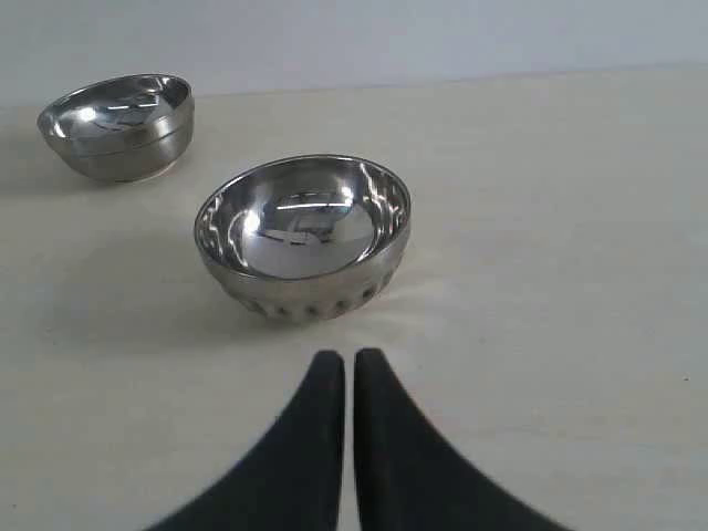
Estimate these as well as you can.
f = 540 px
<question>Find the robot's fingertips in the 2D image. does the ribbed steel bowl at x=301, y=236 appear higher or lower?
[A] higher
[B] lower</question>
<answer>A</answer>
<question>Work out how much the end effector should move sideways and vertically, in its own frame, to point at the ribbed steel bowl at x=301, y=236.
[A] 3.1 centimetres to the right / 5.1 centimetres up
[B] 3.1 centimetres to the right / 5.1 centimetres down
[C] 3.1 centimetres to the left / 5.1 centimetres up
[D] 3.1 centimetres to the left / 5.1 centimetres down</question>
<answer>D</answer>
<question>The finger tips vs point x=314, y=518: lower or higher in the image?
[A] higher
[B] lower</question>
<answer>A</answer>
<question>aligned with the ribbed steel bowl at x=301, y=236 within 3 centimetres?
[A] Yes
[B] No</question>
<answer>B</answer>
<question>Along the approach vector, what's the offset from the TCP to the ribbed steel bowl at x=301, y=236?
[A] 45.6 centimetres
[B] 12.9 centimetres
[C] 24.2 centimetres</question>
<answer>C</answer>
